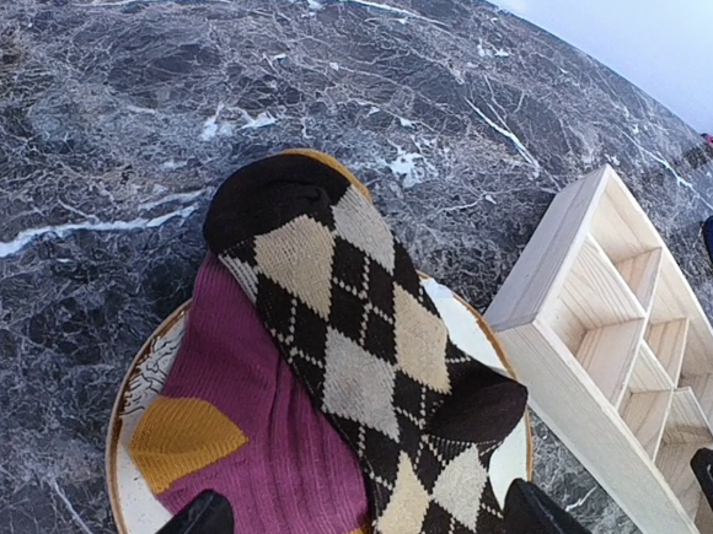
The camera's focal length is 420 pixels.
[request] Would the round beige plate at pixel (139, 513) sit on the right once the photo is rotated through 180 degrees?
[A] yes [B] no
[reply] [A]
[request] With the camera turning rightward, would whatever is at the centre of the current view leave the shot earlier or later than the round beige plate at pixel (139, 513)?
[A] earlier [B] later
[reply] [B]
